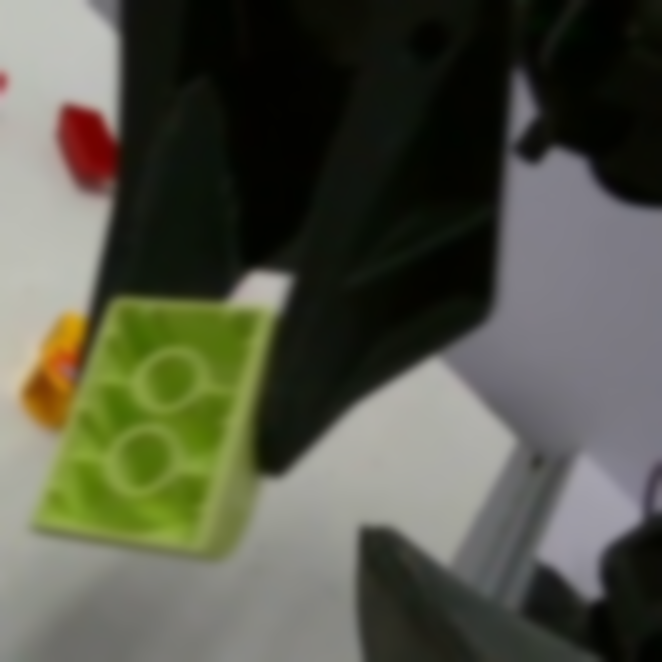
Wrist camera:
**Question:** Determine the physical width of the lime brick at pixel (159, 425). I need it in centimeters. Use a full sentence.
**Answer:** Measured across, the lime brick at pixel (159, 425) comes to 3.3 centimetres.

